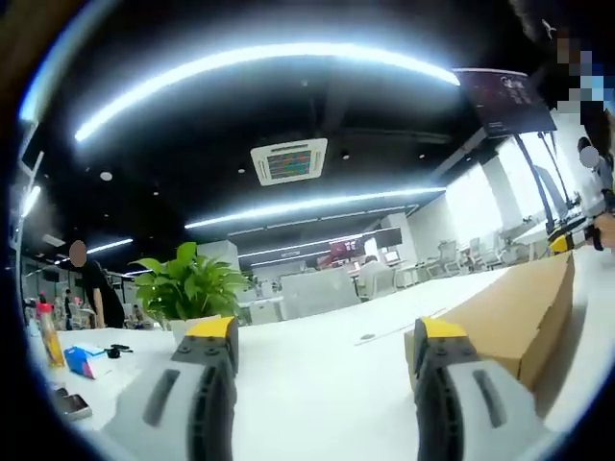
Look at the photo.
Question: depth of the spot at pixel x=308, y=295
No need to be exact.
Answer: approximately 1.2m

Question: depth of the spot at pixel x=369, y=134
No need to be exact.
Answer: approximately 2.6m

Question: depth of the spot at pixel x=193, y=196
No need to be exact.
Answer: approximately 2.8m

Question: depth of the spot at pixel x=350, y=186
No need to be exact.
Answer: approximately 4.1m

